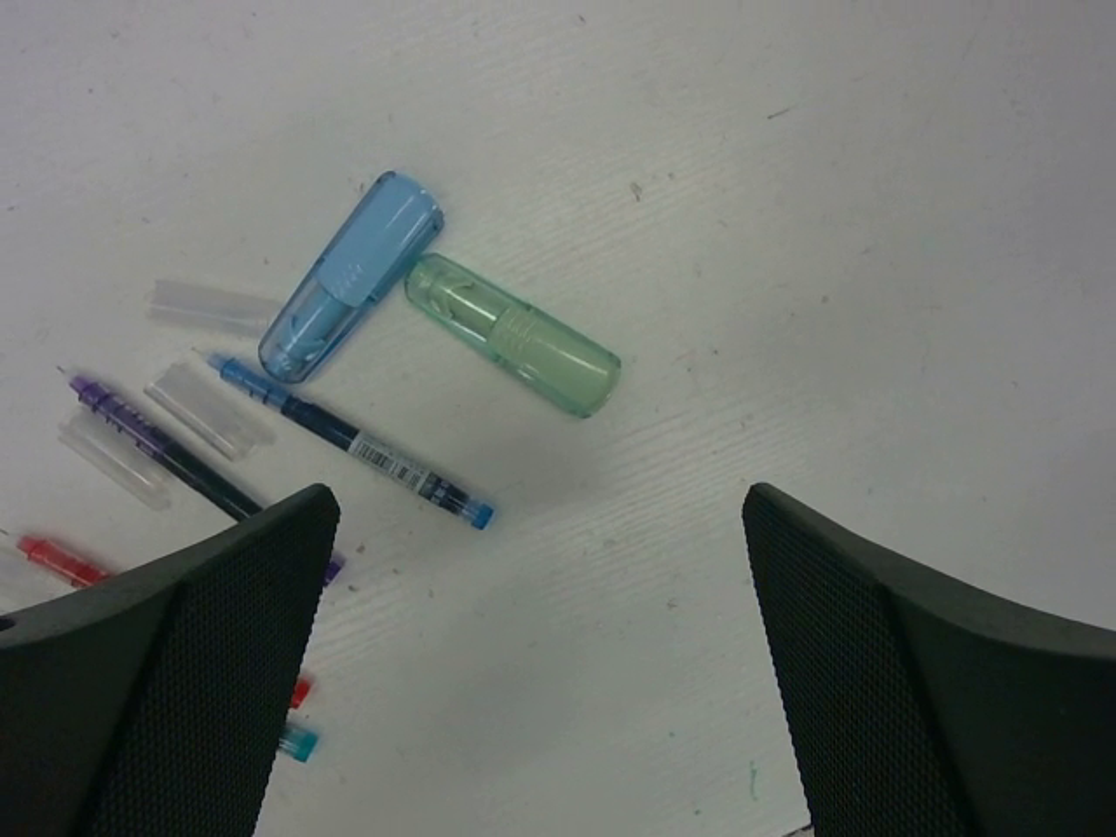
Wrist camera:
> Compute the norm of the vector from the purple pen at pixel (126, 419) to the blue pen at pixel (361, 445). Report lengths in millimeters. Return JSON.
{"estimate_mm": 84}
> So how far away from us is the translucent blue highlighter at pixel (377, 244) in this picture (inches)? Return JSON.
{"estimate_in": 9.3}
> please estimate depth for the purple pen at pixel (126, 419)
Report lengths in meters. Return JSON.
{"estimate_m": 0.242}
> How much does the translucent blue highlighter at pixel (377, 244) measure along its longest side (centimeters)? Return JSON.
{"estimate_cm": 8.5}
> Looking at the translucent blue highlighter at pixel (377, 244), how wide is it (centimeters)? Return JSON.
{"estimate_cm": 2.5}
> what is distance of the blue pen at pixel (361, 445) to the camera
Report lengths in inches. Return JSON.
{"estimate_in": 9.7}
